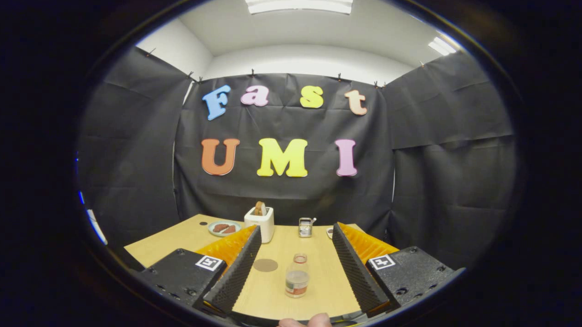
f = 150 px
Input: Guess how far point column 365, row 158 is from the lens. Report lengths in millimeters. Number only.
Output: 1032
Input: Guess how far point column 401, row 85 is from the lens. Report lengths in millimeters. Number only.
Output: 833
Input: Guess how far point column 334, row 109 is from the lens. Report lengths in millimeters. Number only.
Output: 1098
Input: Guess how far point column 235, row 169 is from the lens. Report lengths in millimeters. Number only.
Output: 1048
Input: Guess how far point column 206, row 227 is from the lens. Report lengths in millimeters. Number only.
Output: 748
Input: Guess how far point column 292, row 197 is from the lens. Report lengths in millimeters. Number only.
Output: 993
